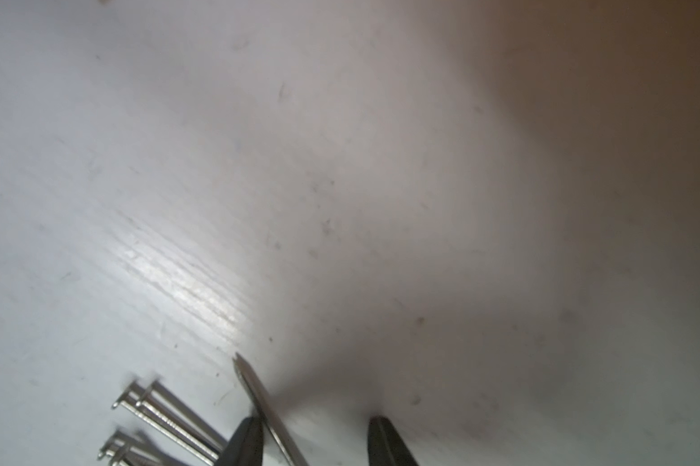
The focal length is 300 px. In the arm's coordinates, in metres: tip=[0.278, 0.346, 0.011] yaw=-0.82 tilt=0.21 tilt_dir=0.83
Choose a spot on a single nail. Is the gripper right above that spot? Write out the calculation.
Single nail: pixel (287, 442)
Spot straight below the gripper: (315, 432)
Gap right in the picture: about -0.008 m
Gap up in the picture: about -0.003 m
Picture right, in the arm's axes = (cos(yaw), sin(yaw)) = (cos(-0.82), sin(-0.82)) = (0.682, -0.731)
Picture up, in the arm's axes = (-sin(yaw), cos(yaw)) = (0.731, 0.682)
Move = gap right * picture right + gap up * picture up = -0.008 * (0.682, -0.731) + (-0.003) * (0.731, 0.682) = (-0.008, 0.004) m
Goal = tip + move = (0.278, 0.346) + (-0.008, 0.004) = (0.270, 0.350) m
Length of the move = sqrt((-0.008)^2 + 0.004^2) = 0.009 m
Lined up (within 0.02 m)? 0.009 < 0.02, so yes
